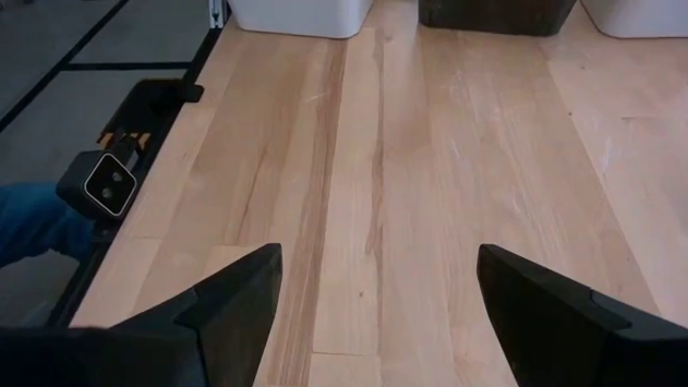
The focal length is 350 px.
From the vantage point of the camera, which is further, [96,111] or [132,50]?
[132,50]

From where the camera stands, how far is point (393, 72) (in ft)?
1.368

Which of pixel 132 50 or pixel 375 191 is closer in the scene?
pixel 375 191

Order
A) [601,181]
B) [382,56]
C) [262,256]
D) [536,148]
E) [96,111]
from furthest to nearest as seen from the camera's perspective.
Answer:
[96,111], [382,56], [536,148], [601,181], [262,256]

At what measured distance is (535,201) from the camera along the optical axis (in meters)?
0.296

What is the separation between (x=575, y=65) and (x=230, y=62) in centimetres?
41.4

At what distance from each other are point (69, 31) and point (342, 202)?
2.804 metres

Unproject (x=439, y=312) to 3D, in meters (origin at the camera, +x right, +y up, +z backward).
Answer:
(0.067, -0.084, -0.248)

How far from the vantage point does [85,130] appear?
64.68 inches

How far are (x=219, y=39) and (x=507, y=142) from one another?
0.399 meters

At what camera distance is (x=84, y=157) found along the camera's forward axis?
0.967 ft

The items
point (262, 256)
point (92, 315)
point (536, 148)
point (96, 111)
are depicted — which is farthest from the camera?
point (96, 111)

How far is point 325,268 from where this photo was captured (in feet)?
0.900

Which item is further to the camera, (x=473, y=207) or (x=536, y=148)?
(x=536, y=148)

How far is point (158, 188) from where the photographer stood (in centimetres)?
33.7

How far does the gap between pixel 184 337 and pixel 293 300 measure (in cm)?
21.3

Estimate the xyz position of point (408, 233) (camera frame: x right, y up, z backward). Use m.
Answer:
(0.052, -0.033, -0.287)

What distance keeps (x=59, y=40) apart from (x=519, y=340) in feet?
9.617

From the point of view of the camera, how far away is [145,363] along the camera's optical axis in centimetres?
4.6

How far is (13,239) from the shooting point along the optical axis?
26.40 inches

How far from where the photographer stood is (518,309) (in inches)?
3.30

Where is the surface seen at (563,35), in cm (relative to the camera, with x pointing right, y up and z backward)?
(27.4, 19.8, -43.9)

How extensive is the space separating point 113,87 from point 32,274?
1.062 meters
